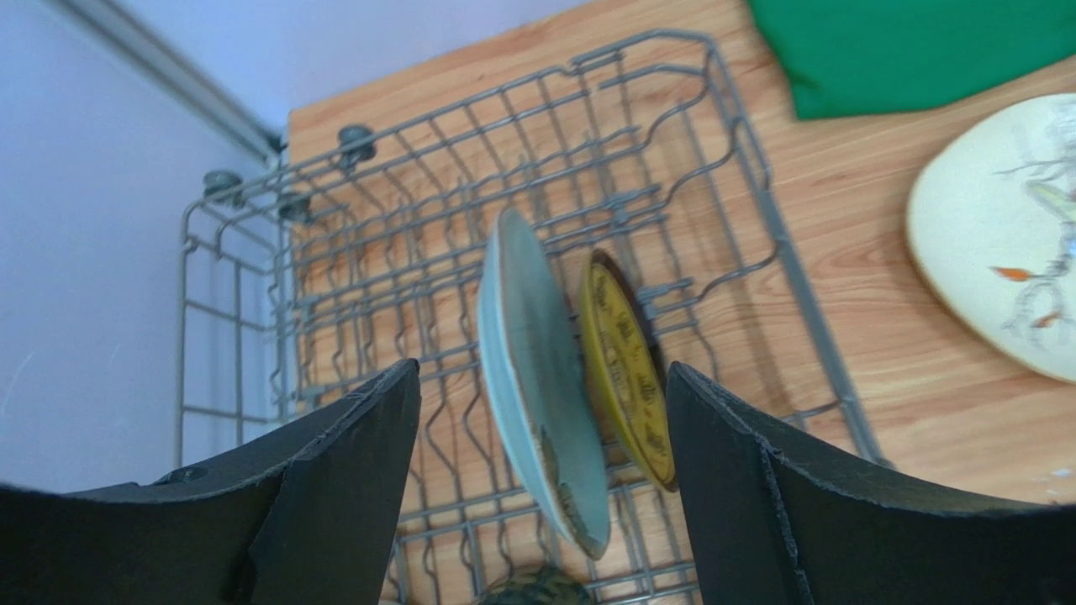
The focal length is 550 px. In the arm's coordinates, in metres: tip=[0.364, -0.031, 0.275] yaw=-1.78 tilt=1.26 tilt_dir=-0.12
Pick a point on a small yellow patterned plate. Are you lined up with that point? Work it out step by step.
Small yellow patterned plate: pixel (640, 389)
Spot straight below the gripper: (617, 442)
Error right in the picture ≈ 0.004 m
Error up in the picture ≈ 0.048 m
Picture right, in the arm's axes = (cos(yaw), sin(yaw)) = (cos(-1.78), sin(-1.78)) = (-0.208, -0.978)
Picture up, in the arm's axes = (-sin(yaw), cos(yaw)) = (0.978, -0.208)
Move = error right × picture right + error up × picture up = 0.004 × (-0.208, -0.978) + 0.048 × (0.978, -0.208) = (0.046, -0.014) m
Target = tip + move = (0.364, -0.031) + (0.046, -0.014) = (0.410, -0.045) m
Distance to move = √(0.046² + (-0.014)²) = 0.048 m
Lined up (within 0.02 m)? 0.048 ≥ 0.02, so no
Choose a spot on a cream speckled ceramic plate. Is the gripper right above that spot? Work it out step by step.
Cream speckled ceramic plate: pixel (992, 204)
Spot straight below the gripper: (617, 442)
Error right in the picture ≈ 0.249 m
Error up in the picture ≈ 0.165 m
Picture right, in the arm's axes = (cos(yaw), sin(yaw)) = (cos(-1.78), sin(-1.78)) = (-0.208, -0.978)
Picture up, in the arm's axes = (-sin(yaw), cos(yaw)) = (0.978, -0.208)
Move = error right × picture right + error up × picture up = 0.249 × (-0.208, -0.978) + 0.165 × (0.978, -0.208) = (0.110, -0.278) m
Target = tip + move = (0.364, -0.031) + (0.110, -0.278) = (0.474, -0.309) m
Distance to move = √(0.110² + (-0.278)²) = 0.299 m
Lined up (within 0.02 m)? 0.299 ≥ 0.02, so no
